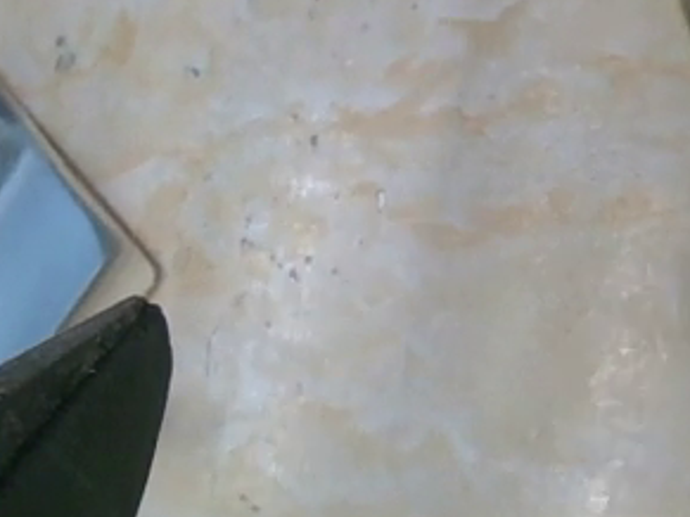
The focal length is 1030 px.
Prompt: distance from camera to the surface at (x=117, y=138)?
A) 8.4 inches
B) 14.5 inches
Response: B

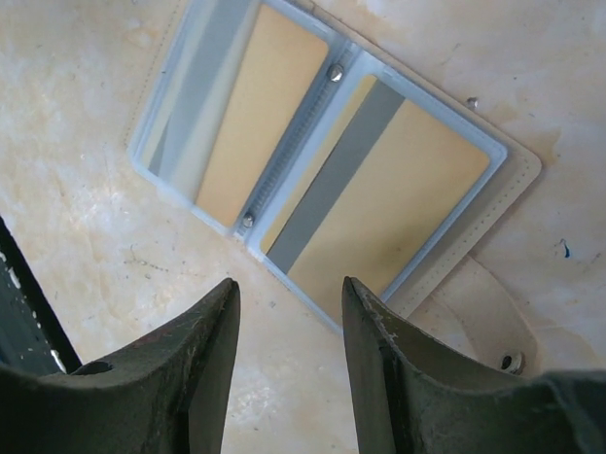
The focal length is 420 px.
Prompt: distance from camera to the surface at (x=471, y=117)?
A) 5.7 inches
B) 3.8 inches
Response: A

